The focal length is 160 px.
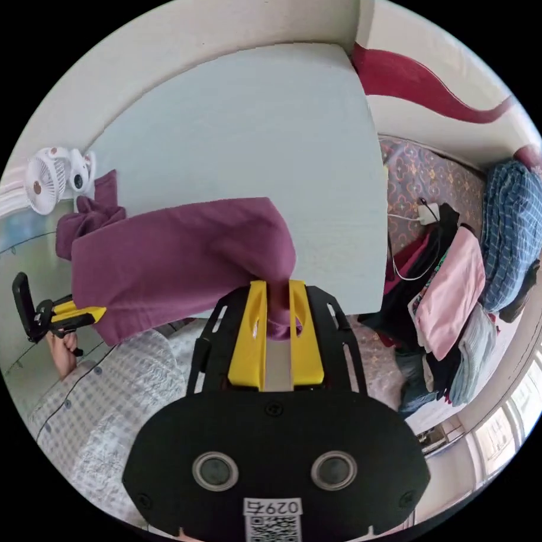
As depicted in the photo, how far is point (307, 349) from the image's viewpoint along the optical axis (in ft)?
0.221

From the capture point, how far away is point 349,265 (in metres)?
0.235

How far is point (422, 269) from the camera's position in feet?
1.086

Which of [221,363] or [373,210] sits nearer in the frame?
[221,363]

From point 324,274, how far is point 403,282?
31.3 cm

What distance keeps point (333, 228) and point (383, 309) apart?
34.4 cm

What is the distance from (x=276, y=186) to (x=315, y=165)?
6.4 centimetres

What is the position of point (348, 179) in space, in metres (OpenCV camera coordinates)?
(0.109, -0.132, 0.201)

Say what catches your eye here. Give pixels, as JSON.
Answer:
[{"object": "bench", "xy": [257, 126]}]

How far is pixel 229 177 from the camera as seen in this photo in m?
0.225

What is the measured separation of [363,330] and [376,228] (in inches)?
17.78

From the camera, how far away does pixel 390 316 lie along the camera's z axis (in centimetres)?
40.3

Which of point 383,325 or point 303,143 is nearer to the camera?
point 303,143

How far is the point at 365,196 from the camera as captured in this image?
8.01 inches

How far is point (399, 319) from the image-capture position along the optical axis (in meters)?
0.393

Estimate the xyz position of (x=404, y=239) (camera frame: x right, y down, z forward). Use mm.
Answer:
(388, -97, 383)

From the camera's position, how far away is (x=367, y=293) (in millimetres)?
241

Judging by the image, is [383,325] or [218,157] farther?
[383,325]
